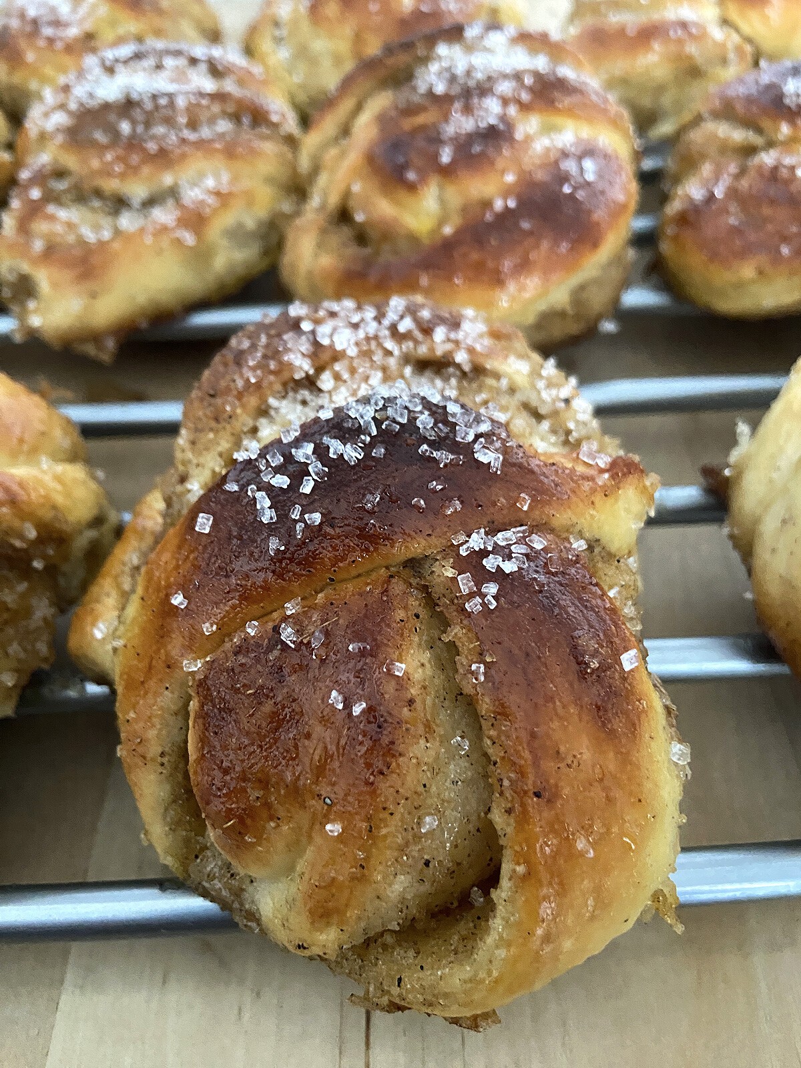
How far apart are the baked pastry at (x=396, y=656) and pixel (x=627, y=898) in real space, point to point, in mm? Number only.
38
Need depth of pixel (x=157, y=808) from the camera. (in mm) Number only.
158
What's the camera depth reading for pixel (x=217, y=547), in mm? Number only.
155
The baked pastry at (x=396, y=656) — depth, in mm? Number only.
145
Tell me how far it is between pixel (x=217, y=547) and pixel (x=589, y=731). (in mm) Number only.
49
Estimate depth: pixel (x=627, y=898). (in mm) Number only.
145
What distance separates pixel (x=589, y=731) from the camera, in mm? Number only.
143
